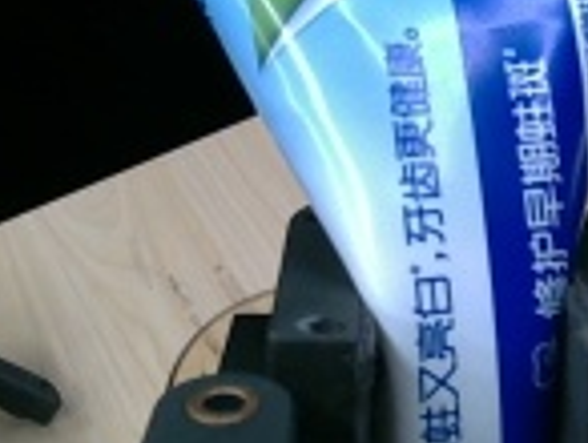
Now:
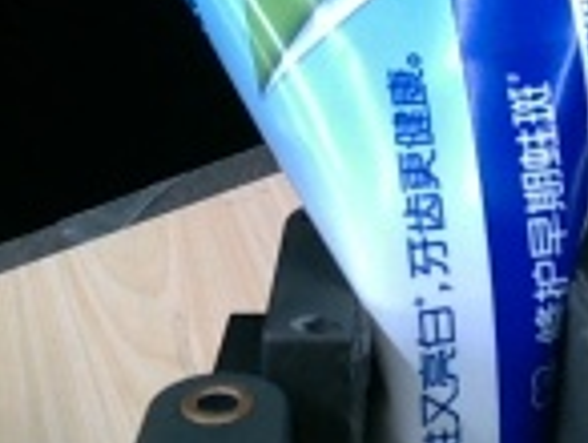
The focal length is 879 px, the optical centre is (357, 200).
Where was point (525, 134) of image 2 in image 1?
moved
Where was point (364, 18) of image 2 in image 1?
moved
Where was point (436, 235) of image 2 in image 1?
moved
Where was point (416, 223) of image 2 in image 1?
moved
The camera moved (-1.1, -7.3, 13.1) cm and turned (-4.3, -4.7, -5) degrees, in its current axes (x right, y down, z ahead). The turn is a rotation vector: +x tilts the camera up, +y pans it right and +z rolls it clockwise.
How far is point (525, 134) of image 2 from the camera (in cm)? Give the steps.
Match in image 1: it moved, so can't triangulate
Estimated depth: about 8.1 cm
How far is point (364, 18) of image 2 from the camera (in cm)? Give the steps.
Match in image 1: it moved, so can't triangulate
Estimated depth: about 7.9 cm
